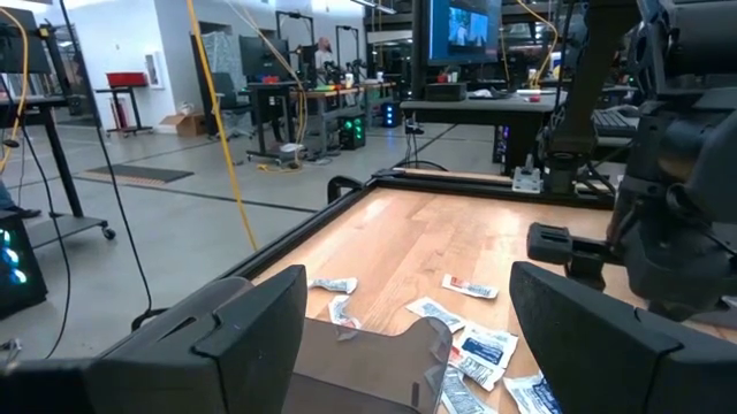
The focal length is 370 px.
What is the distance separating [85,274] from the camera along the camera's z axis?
2.18 meters

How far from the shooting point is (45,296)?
199.2 cm

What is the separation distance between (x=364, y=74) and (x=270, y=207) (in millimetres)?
2703

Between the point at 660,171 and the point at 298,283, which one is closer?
the point at 298,283

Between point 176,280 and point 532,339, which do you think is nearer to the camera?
point 532,339

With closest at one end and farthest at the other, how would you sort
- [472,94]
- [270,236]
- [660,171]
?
[660,171] → [472,94] → [270,236]

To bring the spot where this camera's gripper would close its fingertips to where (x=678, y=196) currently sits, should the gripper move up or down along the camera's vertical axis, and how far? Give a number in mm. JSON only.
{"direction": "up", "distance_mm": 29}

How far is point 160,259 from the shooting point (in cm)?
231.7

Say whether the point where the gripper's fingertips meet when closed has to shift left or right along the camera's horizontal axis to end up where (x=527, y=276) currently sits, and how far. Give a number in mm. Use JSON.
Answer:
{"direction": "right", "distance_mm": 30}

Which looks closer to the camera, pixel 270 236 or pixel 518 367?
pixel 518 367

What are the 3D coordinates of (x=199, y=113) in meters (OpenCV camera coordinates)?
(-2.641, -1.503, 5.697)

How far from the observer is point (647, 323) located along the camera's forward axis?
67 mm

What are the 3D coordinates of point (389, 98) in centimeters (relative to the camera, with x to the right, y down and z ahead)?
(26.1, -164.0, 542.1)

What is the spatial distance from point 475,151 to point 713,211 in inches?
149.99

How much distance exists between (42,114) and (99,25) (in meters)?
3.96

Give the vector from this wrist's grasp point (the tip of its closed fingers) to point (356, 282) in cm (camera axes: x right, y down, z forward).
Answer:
(-2.9, 6.6, 33.6)

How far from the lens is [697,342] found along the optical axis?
6.0 cm

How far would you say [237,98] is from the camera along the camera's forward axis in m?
4.78

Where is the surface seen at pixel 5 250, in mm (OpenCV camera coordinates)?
(-1823, 195, 1837)

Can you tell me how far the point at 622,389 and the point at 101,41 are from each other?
6.82 metres

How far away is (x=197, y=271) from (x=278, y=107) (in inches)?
121.20

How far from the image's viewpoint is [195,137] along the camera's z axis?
5.79 metres

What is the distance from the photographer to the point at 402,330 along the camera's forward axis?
1.200 ft

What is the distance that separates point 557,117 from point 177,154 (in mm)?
5323

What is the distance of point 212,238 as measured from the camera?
259.8 centimetres

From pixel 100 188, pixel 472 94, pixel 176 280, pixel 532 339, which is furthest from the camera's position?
pixel 100 188

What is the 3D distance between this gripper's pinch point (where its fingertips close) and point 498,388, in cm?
23.8
